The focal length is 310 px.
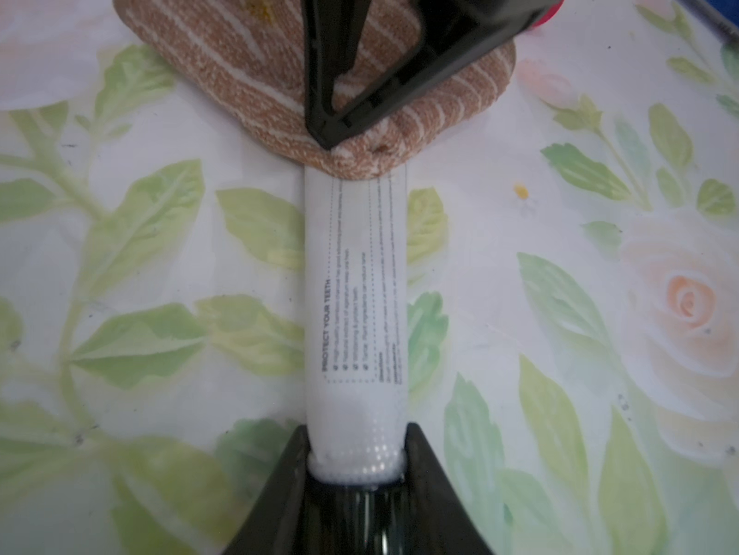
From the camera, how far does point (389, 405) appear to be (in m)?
0.091

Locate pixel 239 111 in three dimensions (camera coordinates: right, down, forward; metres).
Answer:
(-0.054, -0.064, 0.125)

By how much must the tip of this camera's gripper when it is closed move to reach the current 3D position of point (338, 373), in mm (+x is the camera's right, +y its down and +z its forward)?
(-8, -20, 1)

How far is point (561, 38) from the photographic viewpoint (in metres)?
0.208

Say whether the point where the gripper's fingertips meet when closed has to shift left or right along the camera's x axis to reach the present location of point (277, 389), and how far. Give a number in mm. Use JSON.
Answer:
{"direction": "left", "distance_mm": 28}

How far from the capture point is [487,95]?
154 mm

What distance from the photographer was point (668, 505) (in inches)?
4.60

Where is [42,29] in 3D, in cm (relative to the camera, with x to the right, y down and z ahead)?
(-14.0, -9.9, 12.7)

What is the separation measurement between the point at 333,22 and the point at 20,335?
0.133 meters

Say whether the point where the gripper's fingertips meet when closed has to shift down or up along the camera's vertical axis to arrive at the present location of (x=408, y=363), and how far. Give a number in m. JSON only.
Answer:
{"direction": "up", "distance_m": 0.020}

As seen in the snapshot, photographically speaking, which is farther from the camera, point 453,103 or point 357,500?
point 453,103

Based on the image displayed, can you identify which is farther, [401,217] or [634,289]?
[634,289]

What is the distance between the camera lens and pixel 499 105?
0.172 metres

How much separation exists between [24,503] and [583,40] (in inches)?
13.48

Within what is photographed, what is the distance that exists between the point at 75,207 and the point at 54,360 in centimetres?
5.0

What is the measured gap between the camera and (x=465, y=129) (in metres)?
0.160

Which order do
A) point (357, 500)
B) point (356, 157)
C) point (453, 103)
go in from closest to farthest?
point (357, 500)
point (356, 157)
point (453, 103)

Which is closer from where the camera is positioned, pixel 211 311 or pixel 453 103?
pixel 211 311

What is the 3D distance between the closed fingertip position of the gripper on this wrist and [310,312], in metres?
0.043

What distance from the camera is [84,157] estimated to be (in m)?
0.112

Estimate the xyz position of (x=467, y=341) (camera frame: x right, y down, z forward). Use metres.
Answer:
(0.038, 0.023, 0.121)

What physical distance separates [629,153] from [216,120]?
22.3 centimetres

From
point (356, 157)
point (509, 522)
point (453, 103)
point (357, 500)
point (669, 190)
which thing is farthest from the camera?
point (669, 190)

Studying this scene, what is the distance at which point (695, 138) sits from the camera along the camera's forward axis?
0.663 feet

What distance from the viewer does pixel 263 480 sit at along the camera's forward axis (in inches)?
3.59

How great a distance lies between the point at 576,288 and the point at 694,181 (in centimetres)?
12.2

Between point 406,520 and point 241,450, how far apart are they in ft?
0.164
